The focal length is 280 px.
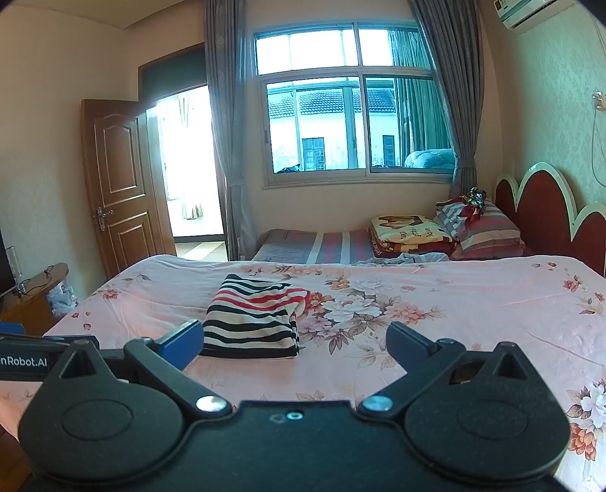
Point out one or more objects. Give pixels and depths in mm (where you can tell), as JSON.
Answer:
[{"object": "window", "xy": [352, 128]}, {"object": "garment", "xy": [254, 324], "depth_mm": 583}]

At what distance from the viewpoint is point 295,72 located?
1946 millimetres

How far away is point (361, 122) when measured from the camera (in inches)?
82.13

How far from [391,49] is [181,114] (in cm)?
294.5

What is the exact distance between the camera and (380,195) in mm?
2154

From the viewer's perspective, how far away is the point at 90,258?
5.901 ft

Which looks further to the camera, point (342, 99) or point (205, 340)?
point (342, 99)

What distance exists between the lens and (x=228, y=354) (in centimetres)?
52.9

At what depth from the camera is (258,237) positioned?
7.766 ft

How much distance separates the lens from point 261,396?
0.436m

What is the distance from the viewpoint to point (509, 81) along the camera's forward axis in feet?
4.617

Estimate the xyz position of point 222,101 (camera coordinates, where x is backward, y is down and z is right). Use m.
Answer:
(-1.923, -1.222, -0.591)

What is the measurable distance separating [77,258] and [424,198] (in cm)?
278.0

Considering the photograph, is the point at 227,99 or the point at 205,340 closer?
the point at 205,340

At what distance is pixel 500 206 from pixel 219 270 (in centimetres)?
217.2

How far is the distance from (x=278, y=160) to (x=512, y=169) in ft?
6.607

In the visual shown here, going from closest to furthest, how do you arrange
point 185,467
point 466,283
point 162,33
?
point 185,467
point 466,283
point 162,33

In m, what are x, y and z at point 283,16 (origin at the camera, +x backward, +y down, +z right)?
(-1.756, -2.061, -0.115)
